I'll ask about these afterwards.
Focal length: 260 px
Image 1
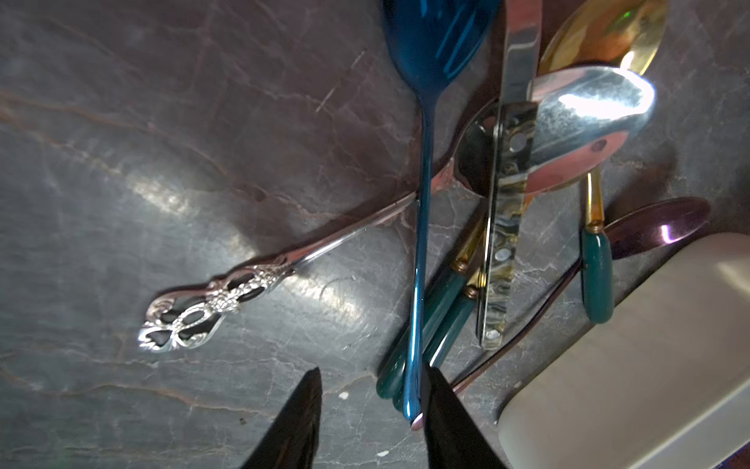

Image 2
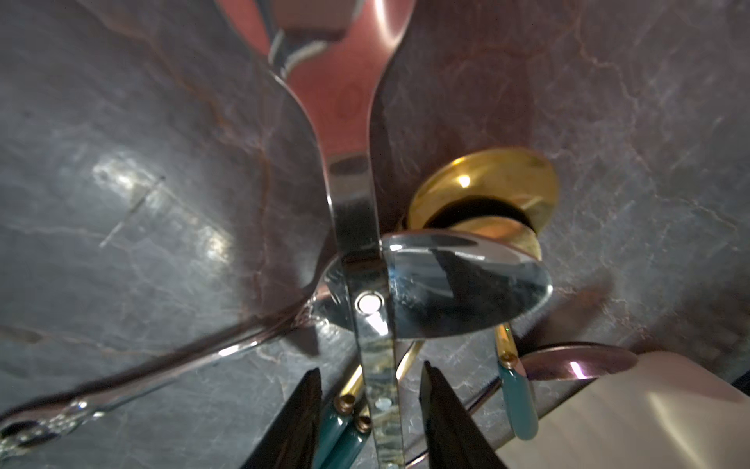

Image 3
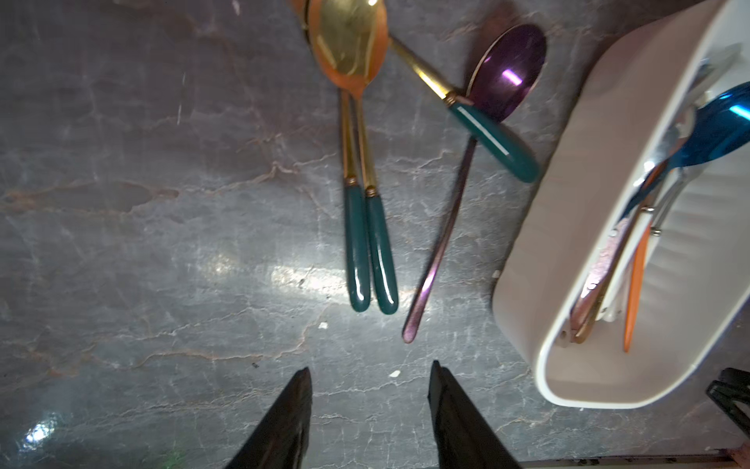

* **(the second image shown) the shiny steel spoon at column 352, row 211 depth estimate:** 63 mm
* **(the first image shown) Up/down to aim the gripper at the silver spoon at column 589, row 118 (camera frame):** up
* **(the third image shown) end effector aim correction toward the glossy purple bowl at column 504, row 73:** right: 74 mm and up: 96 mm
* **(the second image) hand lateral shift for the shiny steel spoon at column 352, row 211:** left: 5 mm
